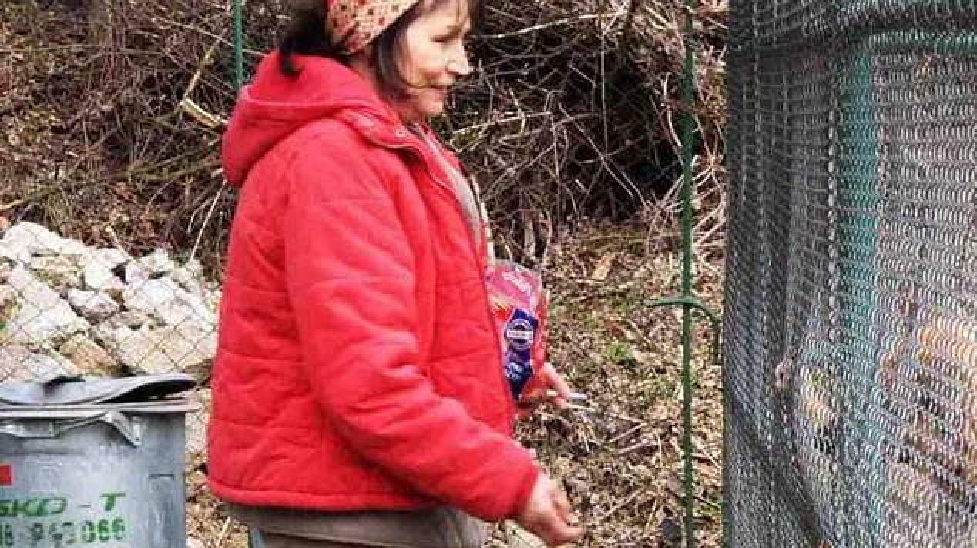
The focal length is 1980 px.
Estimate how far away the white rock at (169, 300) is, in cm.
839.8
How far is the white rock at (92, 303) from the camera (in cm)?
830.5
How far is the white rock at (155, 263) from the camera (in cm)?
881.2
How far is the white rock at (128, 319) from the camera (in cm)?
826.6
